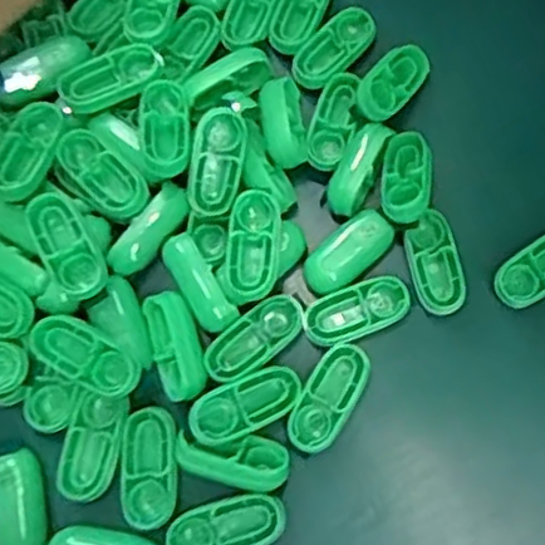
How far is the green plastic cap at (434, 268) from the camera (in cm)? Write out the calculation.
Edges: (424, 212), (452, 315)
Actual size ≈ 3.4 cm
Size in the image = √((452 - 424)² + (315 - 212)²) = 107 px
Focal length ≈ 810 px
Distance = focal length · actual size / size in the image = 810 · 3.4 / 107 = 25.7 cm
